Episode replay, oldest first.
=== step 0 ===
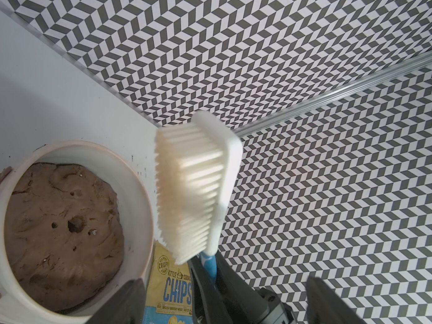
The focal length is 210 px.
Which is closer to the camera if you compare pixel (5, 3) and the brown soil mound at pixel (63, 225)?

The brown soil mound at pixel (63, 225).

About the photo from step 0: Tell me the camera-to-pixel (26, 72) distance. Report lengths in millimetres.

Its depth is about 407 mm.

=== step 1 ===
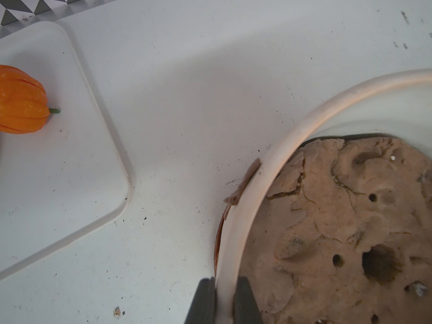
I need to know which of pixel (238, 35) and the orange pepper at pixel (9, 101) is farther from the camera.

Pixel (238, 35) is further.

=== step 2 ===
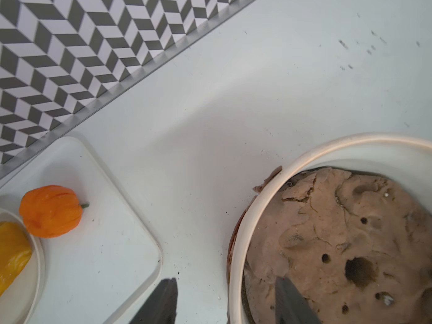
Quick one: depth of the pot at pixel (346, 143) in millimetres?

Looks like 149 mm.

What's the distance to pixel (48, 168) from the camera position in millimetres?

Depth: 318 mm.

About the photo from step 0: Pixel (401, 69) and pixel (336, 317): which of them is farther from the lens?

It would be pixel (401, 69).

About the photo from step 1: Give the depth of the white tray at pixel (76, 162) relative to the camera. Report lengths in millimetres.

234 mm.

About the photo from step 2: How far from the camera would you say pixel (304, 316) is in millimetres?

Its depth is about 70 mm.

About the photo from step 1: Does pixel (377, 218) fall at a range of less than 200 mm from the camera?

yes

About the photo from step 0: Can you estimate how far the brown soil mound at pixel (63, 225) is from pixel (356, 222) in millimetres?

Close to 780 mm.

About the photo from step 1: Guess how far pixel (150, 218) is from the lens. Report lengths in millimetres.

225 mm.

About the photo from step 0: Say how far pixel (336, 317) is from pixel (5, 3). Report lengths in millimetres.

It's about 657 mm.

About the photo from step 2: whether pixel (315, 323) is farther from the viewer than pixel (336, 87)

no

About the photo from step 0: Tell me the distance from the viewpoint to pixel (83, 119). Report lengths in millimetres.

Its depth is about 505 mm.

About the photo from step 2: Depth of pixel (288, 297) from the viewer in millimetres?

Around 78 mm.

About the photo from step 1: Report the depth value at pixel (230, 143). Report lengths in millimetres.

The depth is 242 mm.

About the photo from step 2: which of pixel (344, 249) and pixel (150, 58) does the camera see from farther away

Looks like pixel (150, 58).

